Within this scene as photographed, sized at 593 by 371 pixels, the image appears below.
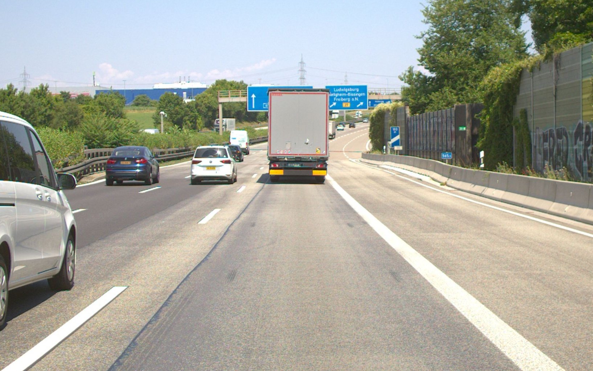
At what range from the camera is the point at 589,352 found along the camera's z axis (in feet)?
30.8

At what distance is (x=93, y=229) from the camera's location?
75.4 ft

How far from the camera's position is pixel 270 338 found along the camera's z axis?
1016cm

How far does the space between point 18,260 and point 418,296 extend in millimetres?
4283

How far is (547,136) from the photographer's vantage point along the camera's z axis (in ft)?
146

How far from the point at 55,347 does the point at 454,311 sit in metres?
4.01

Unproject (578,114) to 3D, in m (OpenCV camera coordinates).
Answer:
(8.93, -2.23, 39.44)

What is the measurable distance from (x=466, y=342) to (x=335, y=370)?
1741 mm

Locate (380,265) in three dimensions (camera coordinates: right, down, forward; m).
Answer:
(1.10, 1.04, 16.23)

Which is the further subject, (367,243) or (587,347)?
(367,243)

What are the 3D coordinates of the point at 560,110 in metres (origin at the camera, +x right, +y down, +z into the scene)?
(8.94, -2.50, 42.04)

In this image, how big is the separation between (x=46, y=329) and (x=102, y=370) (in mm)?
2053

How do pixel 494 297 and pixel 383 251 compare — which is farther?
pixel 383 251

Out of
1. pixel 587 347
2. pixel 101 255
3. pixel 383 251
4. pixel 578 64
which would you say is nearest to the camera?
pixel 587 347

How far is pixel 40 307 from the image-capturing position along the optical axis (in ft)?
39.1

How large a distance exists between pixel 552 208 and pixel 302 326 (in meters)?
21.8

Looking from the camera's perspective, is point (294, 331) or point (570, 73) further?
point (570, 73)

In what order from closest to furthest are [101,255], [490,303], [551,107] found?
[490,303]
[101,255]
[551,107]

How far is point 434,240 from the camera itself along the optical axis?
20.8 m

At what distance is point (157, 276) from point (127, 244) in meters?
4.64

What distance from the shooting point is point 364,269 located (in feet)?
51.4

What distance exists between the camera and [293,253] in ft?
59.5

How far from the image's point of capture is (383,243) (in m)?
19.9
